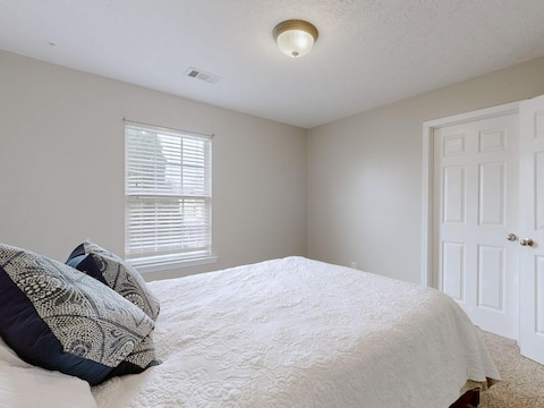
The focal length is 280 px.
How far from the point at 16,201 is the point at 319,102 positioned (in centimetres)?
301

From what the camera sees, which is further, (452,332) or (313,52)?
(313,52)

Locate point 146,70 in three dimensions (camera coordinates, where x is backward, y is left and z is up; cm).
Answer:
(-272, 112, 122)

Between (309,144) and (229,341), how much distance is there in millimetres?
3677

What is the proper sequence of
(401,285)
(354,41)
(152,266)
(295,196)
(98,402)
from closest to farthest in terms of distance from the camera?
(98,402)
(401,285)
(354,41)
(152,266)
(295,196)

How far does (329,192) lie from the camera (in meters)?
4.07

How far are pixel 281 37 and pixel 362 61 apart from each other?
2.65 ft

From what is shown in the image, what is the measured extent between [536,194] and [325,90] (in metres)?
2.11

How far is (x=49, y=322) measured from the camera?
31.8 inches

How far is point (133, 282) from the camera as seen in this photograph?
52.9 inches

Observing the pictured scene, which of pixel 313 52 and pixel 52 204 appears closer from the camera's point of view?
pixel 313 52

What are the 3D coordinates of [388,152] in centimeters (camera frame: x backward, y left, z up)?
(-327, -144, 63)

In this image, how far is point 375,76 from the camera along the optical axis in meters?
2.57

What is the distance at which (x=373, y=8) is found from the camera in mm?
1692

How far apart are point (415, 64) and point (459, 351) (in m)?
2.22

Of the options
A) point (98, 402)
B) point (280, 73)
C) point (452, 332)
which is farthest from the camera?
point (280, 73)

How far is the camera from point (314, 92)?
3.01 m

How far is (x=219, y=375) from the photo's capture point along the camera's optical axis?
897 millimetres

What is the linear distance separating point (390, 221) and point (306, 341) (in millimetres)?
2569

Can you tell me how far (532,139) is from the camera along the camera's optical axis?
1.99m

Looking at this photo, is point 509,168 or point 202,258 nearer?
point 509,168

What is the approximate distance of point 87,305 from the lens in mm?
880

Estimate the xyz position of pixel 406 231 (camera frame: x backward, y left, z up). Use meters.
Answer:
(-3.07, -1.57, -0.32)
